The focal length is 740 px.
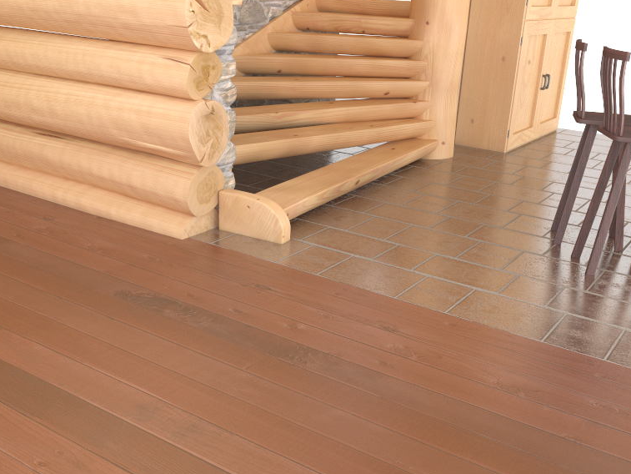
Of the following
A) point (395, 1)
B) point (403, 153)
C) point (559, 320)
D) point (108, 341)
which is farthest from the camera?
point (395, 1)

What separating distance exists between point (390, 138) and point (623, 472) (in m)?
4.52

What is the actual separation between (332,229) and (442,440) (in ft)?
8.24

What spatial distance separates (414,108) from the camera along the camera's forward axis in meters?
7.09

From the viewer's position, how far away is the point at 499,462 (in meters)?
2.68

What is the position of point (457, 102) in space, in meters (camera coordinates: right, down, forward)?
(1.41, -1.33, 7.40)

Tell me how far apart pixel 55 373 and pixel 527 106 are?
21.0 ft

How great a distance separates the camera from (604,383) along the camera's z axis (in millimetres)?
3273

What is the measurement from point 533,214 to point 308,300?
248 centimetres

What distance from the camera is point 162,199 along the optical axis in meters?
4.84

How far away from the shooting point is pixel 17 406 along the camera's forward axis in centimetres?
287

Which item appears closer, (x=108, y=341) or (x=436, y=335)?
(x=108, y=341)

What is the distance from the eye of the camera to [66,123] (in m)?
5.18

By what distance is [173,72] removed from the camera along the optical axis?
178 inches

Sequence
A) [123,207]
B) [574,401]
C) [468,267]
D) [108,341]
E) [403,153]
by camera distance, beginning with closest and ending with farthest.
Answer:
[574,401] → [108,341] → [468,267] → [123,207] → [403,153]

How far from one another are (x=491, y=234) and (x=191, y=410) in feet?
9.72

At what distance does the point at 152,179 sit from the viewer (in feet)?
16.0

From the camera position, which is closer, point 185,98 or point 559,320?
point 559,320

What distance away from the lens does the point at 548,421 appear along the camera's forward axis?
2960 millimetres

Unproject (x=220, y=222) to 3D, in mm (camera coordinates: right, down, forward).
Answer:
(-641, -98, 4989)

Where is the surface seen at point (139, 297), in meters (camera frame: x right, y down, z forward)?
(-0.93, 0.32, 3.90)

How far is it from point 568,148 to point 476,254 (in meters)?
3.94

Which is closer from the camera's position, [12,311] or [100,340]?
[100,340]
